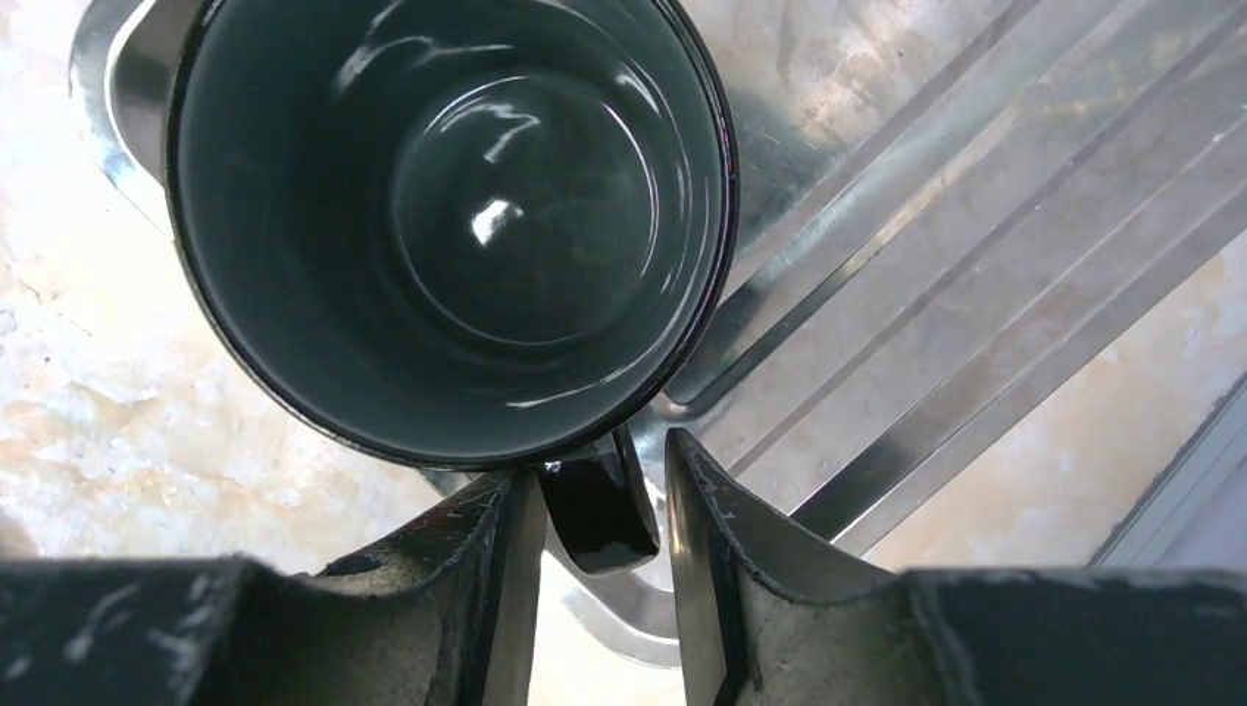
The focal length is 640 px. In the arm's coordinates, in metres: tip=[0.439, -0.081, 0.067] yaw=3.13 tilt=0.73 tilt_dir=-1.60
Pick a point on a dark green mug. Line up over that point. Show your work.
Dark green mug: pixel (452, 161)
Going straight down, the gripper lands at: (607, 444)
Gap right in the image ≈ -0.038 m
Gap up in the image ≈ 0.066 m
Image right, in the arm's axes = (cos(yaw), sin(yaw)) = (cos(3.13), sin(3.13)) = (-1.000, 0.012)
Image up, in the arm's axes = (-sin(yaw), cos(yaw)) = (-0.012, -1.000)
Move = gap right × image right + gap up × image up = -0.038 × (-1.000, 0.012) + 0.066 × (-0.012, -1.000) = (0.037, -0.066) m
Goal = tip + move = (0.439, -0.081) + (0.037, -0.066) = (0.476, -0.147) m
Distance to move = √(0.037² + (-0.066)²) = 0.076 m
Lined up before the move (within 0.02 m)? 0.076 ≥ 0.02, so no
